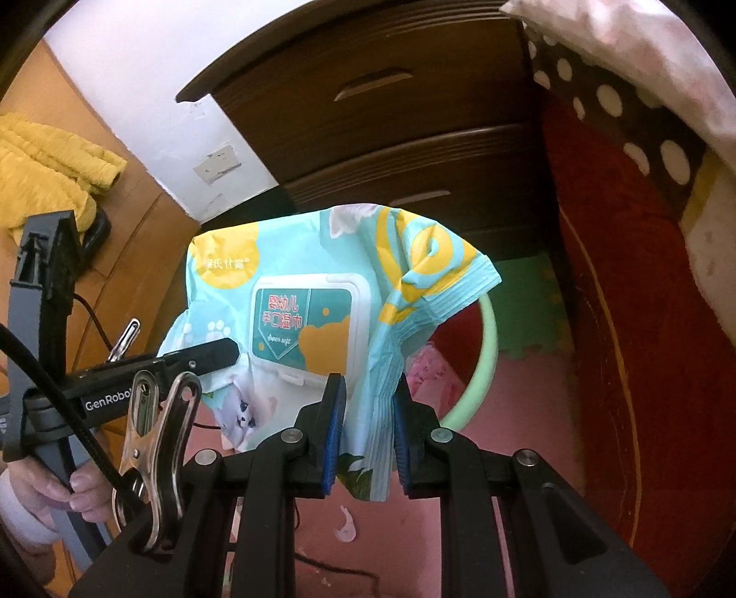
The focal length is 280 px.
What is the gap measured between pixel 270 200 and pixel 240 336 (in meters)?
0.832

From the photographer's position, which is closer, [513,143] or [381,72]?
[381,72]

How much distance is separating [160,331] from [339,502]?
0.792 metres

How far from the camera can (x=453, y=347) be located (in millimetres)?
389

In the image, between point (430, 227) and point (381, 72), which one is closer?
point (430, 227)

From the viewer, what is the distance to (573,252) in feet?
0.896

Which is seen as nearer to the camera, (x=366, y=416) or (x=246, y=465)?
(x=246, y=465)

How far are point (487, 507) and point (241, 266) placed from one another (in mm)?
188

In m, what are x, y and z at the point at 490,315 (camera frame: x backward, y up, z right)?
(-0.215, -0.006, 0.099)

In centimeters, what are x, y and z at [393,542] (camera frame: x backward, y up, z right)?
(-34.2, -37.8, 4.2)

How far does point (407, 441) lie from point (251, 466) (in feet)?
0.150

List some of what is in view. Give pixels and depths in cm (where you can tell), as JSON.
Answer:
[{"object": "hard white lid", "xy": [304, 322], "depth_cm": 15.3}, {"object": "red cloth", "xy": [644, 322]}]

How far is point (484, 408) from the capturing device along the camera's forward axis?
0.406 meters

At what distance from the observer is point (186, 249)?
2.956ft

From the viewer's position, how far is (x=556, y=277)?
458mm

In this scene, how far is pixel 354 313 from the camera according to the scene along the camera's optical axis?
138 mm

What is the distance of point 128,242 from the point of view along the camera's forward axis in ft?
2.140

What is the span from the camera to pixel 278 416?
0.160 metres
